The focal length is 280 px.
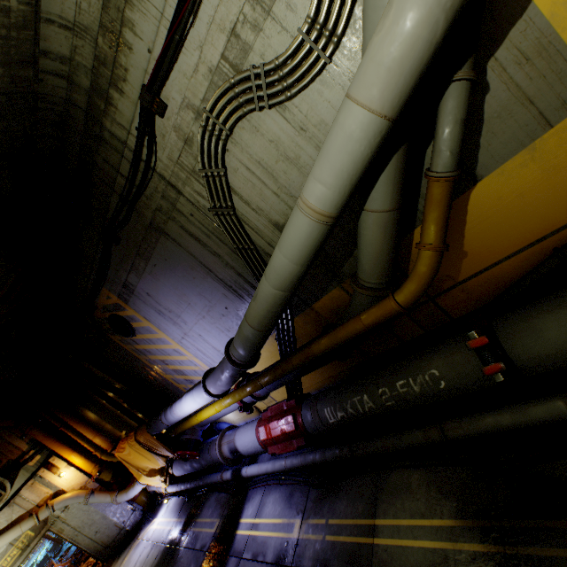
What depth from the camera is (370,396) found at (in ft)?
13.8

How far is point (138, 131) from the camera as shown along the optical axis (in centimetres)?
419

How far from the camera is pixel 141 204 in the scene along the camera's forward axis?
16.9 feet

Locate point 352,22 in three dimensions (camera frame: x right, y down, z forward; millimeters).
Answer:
(692, -2630, 2857)

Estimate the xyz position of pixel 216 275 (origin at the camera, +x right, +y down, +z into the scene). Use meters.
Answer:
(-1.30, -0.16, 5.52)

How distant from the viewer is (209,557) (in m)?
5.80

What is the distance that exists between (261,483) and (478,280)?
584 cm

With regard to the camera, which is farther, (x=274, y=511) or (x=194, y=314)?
(x=194, y=314)

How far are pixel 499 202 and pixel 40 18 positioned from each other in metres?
5.94

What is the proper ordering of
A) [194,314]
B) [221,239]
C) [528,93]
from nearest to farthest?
[528,93]
[221,239]
[194,314]

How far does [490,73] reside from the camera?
2.73m

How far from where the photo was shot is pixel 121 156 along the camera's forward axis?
4691mm

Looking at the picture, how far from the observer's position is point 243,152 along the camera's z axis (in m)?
3.98

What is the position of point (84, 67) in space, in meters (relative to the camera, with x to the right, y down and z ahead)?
(-2.82, -3.06, 4.02)

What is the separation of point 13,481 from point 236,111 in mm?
14051

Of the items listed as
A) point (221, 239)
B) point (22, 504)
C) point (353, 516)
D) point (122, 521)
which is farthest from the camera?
point (122, 521)

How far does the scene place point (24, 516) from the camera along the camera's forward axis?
9391 millimetres

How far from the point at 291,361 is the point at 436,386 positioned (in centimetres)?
204

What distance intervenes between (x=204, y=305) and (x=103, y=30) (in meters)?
4.55

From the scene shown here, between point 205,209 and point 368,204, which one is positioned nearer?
point 368,204

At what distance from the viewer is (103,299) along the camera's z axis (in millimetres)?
7426

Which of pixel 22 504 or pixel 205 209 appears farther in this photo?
pixel 22 504

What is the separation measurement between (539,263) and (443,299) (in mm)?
1188
